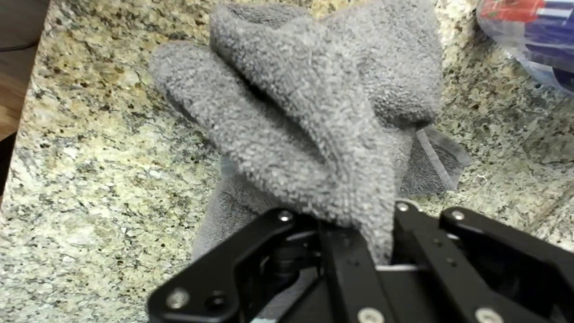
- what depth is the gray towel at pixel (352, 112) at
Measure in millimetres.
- The gray towel at pixel (352, 112) sits 121 mm from the camera.
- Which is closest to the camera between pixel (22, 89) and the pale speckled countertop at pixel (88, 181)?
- Between pixel (22, 89) and the pale speckled countertop at pixel (88, 181), the one more in the foreground is the pale speckled countertop at pixel (88, 181).
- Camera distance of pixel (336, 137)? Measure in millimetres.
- Pixel (336, 137) lies at roughly 118 mm from the camera.
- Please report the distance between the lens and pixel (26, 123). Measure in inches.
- Pixel (26, 123) sits 12.8 in from the camera.
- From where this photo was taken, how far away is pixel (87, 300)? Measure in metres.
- Seen from the camera, pixel (87, 300) lies at a depth of 0.438 m.
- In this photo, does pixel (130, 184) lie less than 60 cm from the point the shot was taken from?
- yes
